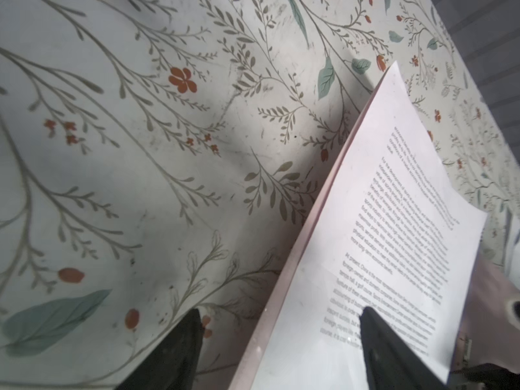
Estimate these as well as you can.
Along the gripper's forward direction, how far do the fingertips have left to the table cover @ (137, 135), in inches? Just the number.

2.0

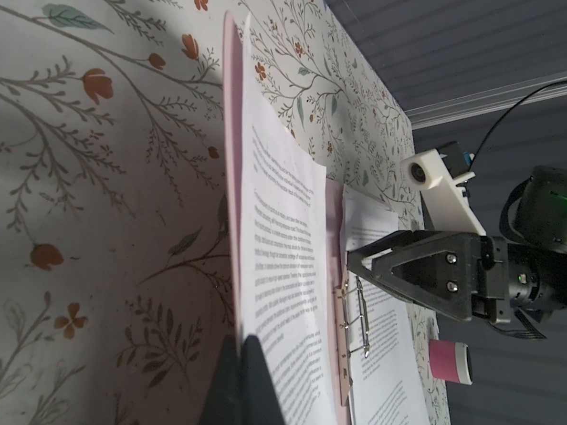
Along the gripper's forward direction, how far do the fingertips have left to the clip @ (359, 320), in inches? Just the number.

6.4

